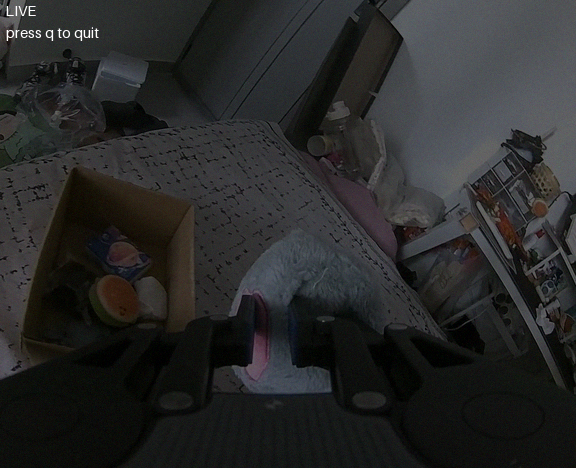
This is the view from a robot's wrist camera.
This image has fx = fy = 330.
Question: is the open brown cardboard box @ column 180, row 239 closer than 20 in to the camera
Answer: Yes

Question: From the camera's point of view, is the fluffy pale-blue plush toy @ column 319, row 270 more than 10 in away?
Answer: No

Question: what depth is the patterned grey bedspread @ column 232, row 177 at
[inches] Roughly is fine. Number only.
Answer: 23

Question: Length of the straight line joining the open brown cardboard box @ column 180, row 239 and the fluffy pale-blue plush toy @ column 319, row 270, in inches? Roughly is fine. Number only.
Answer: 10

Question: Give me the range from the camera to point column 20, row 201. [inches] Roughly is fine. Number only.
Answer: 12

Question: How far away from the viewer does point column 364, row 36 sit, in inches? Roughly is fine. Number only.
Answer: 30

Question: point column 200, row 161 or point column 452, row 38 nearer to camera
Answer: point column 200, row 161

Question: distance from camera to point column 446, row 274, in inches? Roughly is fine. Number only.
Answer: 39

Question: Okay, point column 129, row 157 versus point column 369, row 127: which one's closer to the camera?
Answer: point column 129, row 157

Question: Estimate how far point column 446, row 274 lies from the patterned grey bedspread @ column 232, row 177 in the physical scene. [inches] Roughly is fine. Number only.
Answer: 31

